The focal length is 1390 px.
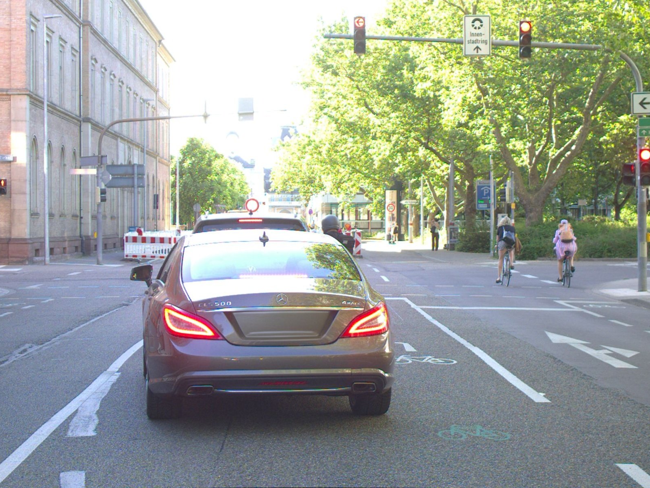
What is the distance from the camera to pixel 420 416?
35.8ft

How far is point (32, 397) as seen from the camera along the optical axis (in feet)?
40.3

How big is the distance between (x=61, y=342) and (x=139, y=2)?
58.4 metres

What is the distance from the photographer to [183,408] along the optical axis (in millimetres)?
10199

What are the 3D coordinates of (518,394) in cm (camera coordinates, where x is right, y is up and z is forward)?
(170, -132, 1228)

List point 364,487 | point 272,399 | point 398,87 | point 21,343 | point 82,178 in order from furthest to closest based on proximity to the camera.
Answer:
point 398,87
point 82,178
point 21,343
point 272,399
point 364,487

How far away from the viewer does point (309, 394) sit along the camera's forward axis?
9625mm

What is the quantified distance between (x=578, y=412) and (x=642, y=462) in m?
2.41

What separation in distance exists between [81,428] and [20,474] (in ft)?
6.07

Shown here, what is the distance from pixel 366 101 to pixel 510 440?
7078 cm

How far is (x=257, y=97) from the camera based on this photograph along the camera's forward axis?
170ft

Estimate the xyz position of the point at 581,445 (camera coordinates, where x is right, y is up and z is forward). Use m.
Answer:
(1.77, -1.38, 9.66)

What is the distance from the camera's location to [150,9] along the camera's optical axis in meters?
78.3

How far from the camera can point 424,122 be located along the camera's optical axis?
70607mm

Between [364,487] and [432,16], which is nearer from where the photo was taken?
[364,487]

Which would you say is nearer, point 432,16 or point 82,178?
point 432,16

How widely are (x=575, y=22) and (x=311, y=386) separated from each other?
43.2 meters

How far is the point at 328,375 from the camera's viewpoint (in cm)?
964

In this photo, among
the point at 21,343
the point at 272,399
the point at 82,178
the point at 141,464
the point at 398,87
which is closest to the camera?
the point at 141,464

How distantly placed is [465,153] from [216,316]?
60.1 m

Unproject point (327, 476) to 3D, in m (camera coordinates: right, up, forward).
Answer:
(0.02, -1.37, 8.27)

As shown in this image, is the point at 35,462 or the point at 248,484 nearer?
the point at 248,484

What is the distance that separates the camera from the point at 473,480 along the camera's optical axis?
8259mm
